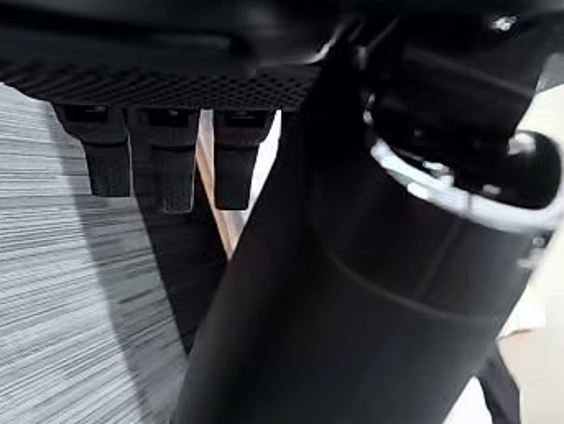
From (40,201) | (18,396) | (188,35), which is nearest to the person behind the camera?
(188,35)

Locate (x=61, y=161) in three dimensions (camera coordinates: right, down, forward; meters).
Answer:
(-0.464, -0.105, 0.999)

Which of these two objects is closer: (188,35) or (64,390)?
(188,35)

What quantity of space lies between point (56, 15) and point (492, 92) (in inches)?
2.02

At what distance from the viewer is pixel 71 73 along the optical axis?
7.6cm

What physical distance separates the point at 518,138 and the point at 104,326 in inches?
40.43

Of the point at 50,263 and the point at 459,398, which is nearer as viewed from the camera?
the point at 459,398

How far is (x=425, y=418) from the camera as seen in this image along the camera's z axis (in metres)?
0.07

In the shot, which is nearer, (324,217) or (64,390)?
(324,217)

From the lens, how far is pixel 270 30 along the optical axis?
57mm

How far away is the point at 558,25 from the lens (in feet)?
0.20

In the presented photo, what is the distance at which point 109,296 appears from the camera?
1.02m

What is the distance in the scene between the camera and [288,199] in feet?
0.20

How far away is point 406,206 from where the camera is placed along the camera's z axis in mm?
55

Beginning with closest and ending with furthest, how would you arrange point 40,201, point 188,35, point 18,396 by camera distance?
1. point 188,35
2. point 18,396
3. point 40,201

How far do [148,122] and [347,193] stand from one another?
0.284 ft

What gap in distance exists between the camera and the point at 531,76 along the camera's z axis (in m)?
0.06

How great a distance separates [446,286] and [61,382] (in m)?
0.93

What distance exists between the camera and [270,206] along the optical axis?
0.06m

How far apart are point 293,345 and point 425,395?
0.02 meters

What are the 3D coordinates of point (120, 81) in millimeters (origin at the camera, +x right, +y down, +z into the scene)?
(-27, -22, 79)

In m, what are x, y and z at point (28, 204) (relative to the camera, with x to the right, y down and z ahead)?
(-0.475, -0.013, 0.884)
